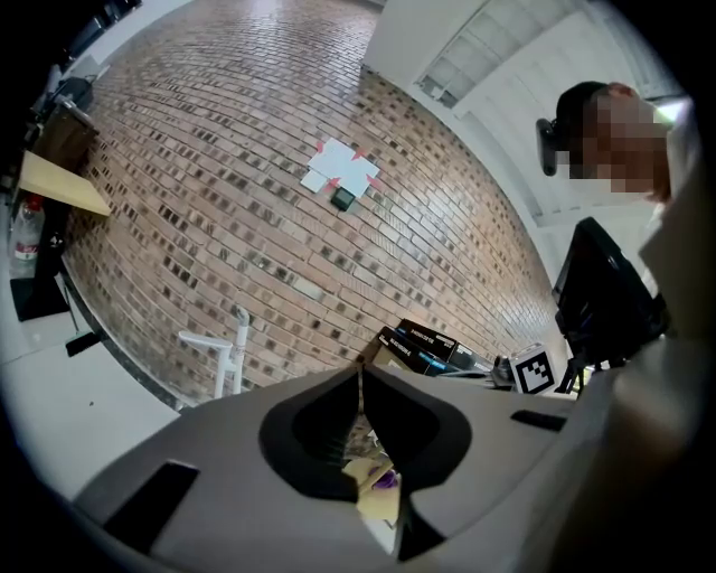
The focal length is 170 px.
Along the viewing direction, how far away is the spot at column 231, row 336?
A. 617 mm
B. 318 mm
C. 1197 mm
A
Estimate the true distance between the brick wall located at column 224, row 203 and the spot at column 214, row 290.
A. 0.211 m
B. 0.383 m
B
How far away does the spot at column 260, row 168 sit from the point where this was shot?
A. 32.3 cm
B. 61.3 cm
B
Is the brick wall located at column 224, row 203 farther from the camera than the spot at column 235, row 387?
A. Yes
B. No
A
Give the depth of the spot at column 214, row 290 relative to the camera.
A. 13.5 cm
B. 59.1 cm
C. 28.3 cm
B
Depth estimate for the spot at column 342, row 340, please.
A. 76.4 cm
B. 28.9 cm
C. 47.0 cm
A
